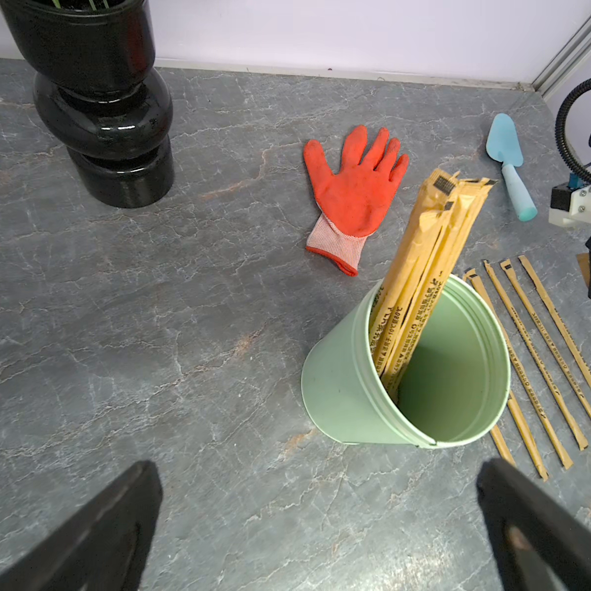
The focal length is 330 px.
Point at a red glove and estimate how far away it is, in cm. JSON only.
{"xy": [353, 193], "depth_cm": 42.6}
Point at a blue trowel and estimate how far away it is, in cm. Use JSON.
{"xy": [504, 150], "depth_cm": 55.1}
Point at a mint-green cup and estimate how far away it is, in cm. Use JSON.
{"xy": [454, 384], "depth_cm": 25.5}
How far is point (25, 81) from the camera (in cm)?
37.2
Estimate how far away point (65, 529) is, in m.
0.068
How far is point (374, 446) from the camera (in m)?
0.329
